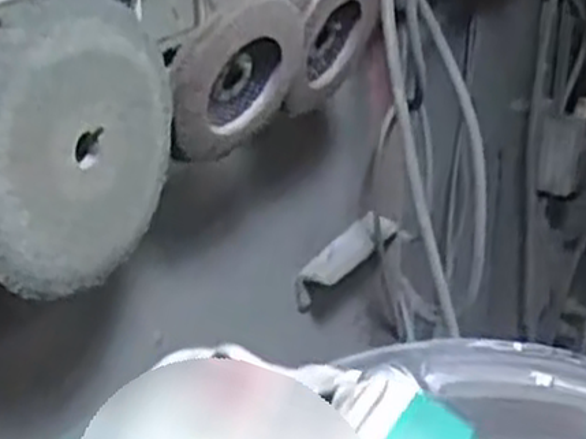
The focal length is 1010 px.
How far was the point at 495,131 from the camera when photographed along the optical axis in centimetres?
127.4

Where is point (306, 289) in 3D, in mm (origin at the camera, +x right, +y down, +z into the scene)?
(10, 52, 758)

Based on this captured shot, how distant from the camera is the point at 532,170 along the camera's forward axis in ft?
4.324

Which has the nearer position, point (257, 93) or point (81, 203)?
point (81, 203)

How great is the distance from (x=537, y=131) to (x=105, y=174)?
919 mm

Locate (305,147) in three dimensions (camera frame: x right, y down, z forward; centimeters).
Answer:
(0.9, -5.1, 71.2)

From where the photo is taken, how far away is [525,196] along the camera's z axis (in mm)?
1334

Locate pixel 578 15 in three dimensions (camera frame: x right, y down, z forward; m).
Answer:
(0.358, -0.255, 1.265)

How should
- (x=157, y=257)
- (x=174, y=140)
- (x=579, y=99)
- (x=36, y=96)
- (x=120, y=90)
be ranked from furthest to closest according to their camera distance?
(x=579, y=99) > (x=157, y=257) > (x=174, y=140) > (x=120, y=90) > (x=36, y=96)

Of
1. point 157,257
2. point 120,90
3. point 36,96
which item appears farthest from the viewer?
point 157,257

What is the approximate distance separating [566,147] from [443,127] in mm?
532

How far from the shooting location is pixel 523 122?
1274mm

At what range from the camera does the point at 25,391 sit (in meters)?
0.534

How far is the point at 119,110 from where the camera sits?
45.4 cm

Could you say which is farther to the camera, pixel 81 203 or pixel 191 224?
pixel 191 224

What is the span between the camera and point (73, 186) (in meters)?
0.440

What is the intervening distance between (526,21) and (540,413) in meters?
0.899

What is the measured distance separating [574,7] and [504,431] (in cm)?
91.2

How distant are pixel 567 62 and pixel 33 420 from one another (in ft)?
3.172

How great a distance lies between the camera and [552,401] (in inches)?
17.46

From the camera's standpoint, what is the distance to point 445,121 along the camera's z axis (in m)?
0.801

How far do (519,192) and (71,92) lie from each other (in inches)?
39.06

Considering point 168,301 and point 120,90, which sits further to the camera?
point 168,301
